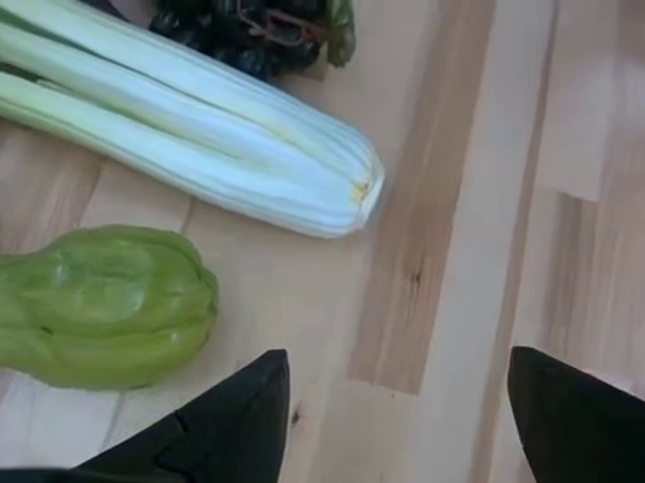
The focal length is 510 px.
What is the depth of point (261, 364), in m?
0.096
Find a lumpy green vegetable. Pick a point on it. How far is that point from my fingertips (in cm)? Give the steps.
Where the fingertips would meet: pixel (399, 372), depth ≈ 11.0 cm
Lumpy green vegetable: pixel (69, 306), depth ≈ 17.1 cm
Ahead = object depth − fingertip depth = 17.1 − 11.0 = 6.1 cm
Right of the fingertips ≈ -10.7 cm
Down from the fingertips ≈ -1.2 cm
Total distance = √(ahead² + right² + down²) = √(6.1² + (-10.7)² + (-1.2)²) = 12.4 cm
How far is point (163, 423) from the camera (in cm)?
7.1
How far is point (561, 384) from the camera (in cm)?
8.5
